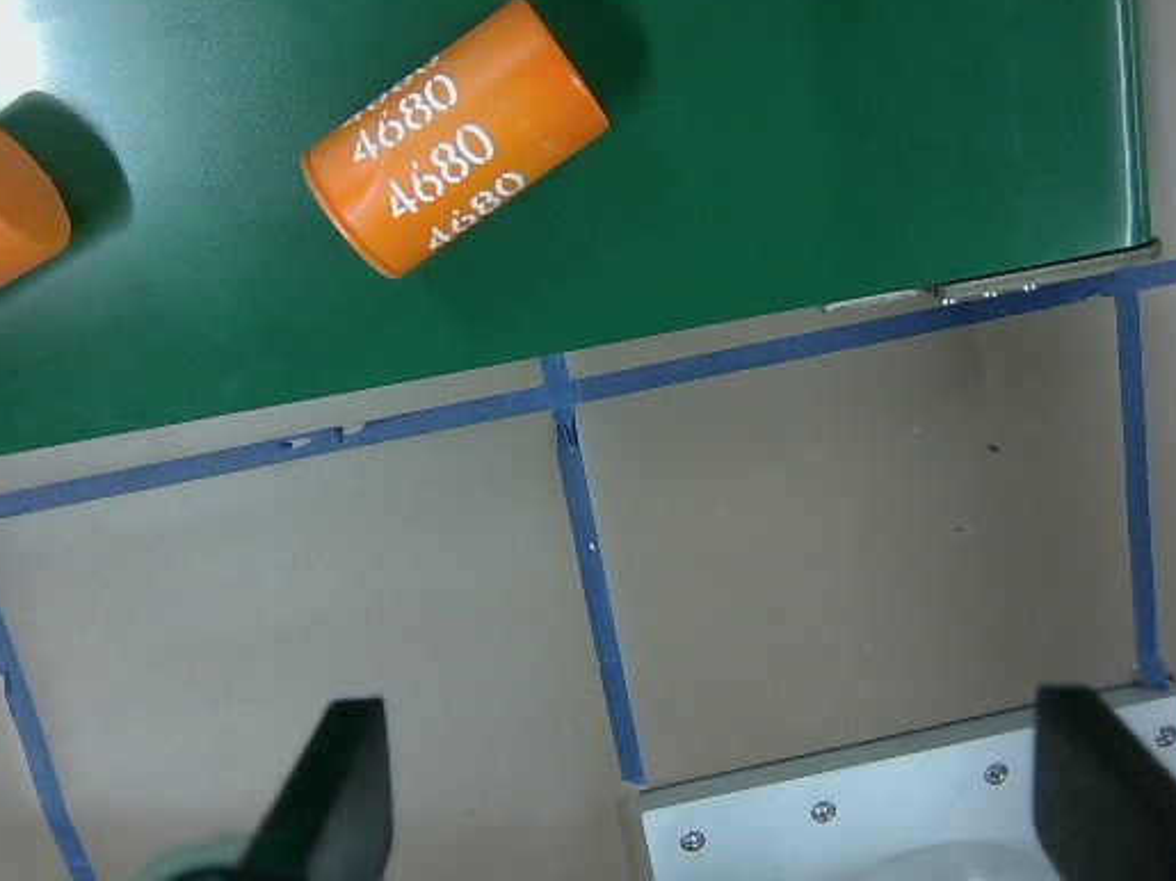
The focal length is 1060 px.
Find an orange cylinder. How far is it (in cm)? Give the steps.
Position in the image: (496, 110)
Opposite edges: (336, 227), (567, 59)
Apparent size = √((567 − 336)² + (227 − 59)²) = 286 px
Real size ≈ 8.2 cm
Depth = focal length × real size ÷ apparent size = 1060 × 8.2 ÷ 286 = 30.4 cm
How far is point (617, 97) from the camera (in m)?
0.334
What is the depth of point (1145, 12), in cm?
40.5
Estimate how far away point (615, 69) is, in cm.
33.2
